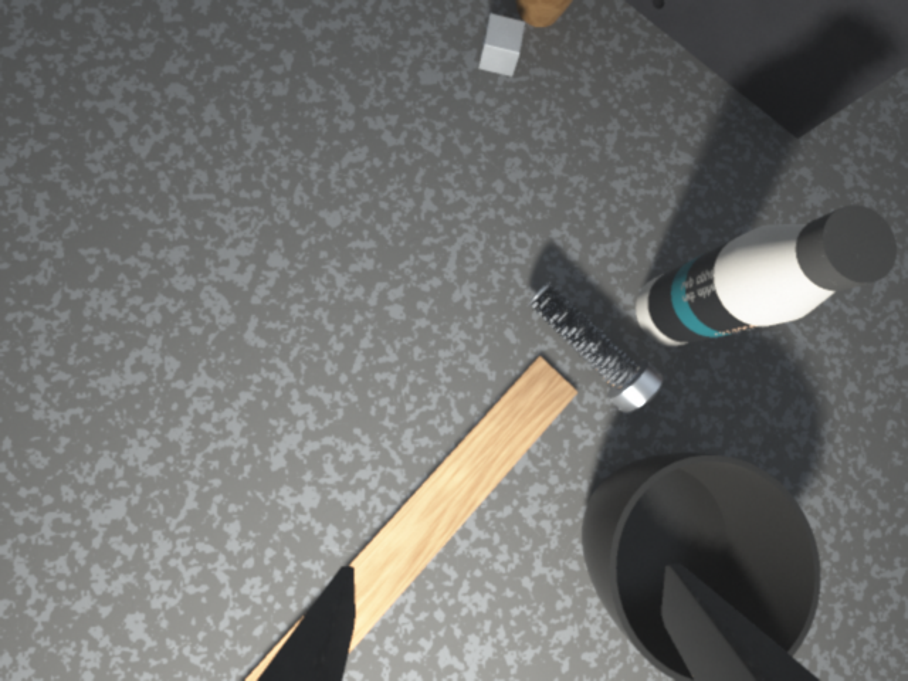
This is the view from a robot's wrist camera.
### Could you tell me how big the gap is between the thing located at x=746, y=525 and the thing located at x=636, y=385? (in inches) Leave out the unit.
1.0

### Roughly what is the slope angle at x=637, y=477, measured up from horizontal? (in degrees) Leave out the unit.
88

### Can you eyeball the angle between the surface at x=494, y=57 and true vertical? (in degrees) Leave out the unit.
0

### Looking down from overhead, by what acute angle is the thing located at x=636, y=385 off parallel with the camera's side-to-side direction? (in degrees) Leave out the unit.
44

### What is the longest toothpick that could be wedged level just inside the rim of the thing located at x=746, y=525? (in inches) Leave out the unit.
3.9

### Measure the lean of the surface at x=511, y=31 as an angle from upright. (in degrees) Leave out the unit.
90

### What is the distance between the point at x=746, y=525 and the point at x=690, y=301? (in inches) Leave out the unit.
5.2

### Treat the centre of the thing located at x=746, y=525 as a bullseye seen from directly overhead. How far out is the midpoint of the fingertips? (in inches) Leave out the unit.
5.2

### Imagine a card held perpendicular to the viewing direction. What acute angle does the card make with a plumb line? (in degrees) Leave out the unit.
80

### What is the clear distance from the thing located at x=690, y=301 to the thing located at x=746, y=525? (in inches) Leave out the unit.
2.4

